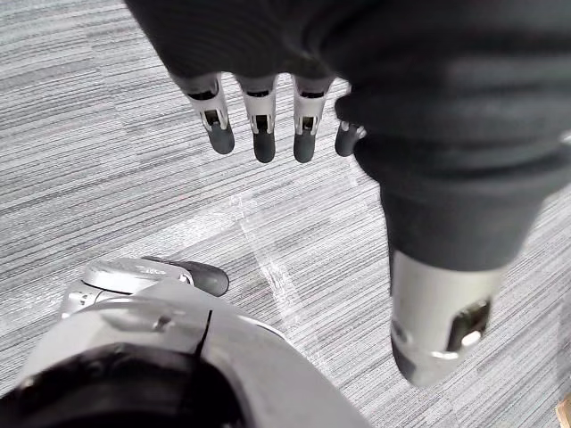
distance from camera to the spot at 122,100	560 millimetres
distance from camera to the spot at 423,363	91 millimetres
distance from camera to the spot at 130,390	113 millimetres
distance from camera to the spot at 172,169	579 millimetres
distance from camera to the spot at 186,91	124 millimetres
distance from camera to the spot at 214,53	82 millimetres
